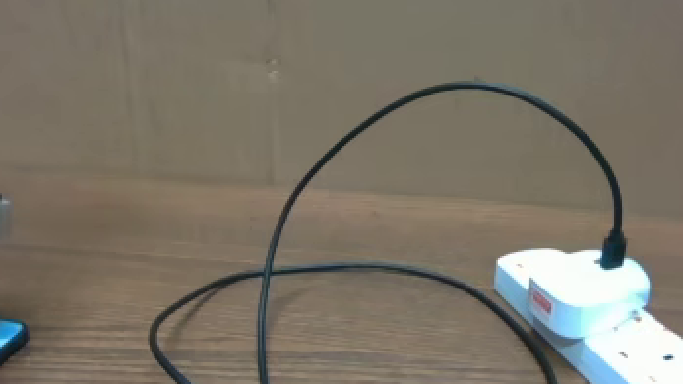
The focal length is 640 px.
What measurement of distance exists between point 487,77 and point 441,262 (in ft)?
0.597

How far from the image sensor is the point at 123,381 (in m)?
0.378

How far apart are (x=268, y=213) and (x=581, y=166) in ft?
0.968

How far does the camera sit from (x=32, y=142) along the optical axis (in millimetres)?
683

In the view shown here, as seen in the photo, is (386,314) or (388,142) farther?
(388,142)

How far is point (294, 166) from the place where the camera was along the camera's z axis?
64.4cm

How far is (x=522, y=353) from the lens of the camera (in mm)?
404

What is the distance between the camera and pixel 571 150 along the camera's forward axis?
59.3 centimetres

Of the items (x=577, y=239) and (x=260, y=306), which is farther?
(x=577, y=239)

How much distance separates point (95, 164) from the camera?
0.681 m

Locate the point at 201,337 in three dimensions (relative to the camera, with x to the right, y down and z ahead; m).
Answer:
(-0.092, 0.096, 0.418)

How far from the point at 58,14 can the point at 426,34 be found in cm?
35.8

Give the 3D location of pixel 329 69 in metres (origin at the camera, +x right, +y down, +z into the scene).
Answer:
(-0.011, -0.114, 0.602)

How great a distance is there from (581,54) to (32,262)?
492 mm

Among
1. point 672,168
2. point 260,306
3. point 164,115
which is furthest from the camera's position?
point 164,115

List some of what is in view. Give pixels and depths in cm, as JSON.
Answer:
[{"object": "socket", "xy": [660, 363], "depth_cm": 35.5}, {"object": "cardboard wall", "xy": [502, 0], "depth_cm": 55.5}]

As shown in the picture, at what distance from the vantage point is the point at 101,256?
517mm

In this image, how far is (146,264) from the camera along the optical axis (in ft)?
1.654
